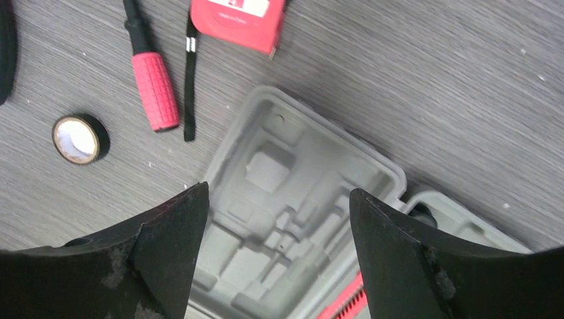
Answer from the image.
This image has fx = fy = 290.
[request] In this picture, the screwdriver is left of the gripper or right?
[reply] Left for the screwdriver.
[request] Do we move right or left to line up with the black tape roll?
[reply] Should be left.
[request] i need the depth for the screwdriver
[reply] 197 mm, roughly.
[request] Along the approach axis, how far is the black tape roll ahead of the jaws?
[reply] Roughly 79 mm.
